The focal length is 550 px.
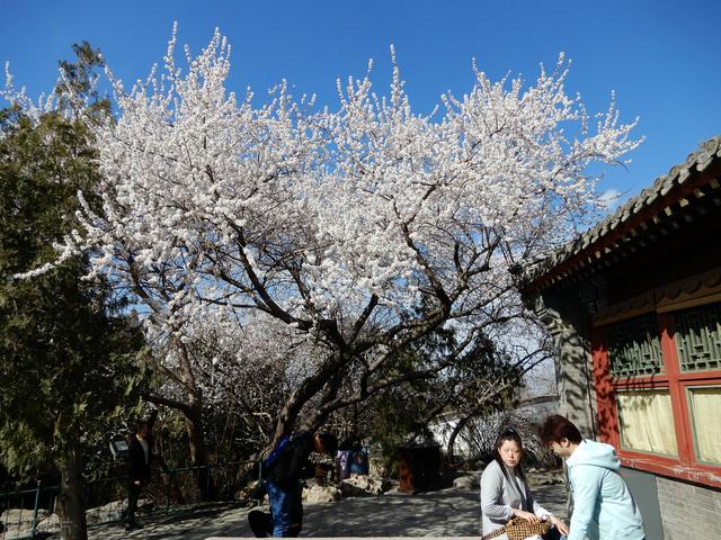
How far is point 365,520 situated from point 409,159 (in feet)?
21.5

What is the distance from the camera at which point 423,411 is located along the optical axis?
14.0 metres

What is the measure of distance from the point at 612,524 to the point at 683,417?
2.86 m

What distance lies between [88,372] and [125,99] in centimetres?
533

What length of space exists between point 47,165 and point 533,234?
892 centimetres

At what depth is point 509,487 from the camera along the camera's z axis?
12.6 feet

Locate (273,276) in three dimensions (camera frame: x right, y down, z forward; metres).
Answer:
(-1.74, 0.12, 10.96)

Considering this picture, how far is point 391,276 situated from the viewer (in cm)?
891

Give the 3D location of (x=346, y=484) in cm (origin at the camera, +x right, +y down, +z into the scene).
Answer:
(-29, 449, 1150)

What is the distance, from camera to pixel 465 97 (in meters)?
10.9

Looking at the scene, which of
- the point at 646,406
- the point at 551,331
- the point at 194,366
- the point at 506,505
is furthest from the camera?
the point at 194,366

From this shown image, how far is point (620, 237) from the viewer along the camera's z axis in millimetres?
5438

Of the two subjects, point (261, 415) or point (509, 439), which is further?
point (261, 415)

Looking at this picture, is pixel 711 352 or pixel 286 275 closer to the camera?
pixel 711 352

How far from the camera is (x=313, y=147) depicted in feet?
35.7

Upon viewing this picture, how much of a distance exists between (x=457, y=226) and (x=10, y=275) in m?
7.62

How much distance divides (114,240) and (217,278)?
195 centimetres

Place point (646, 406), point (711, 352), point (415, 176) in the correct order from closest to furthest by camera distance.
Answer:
point (711, 352), point (646, 406), point (415, 176)

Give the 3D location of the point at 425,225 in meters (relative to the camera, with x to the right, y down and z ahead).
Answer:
(1.22, -0.84, 10.31)

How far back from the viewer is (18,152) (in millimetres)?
8172

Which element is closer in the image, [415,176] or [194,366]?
[415,176]

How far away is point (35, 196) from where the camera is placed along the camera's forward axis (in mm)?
8008

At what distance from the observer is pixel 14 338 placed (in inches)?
285
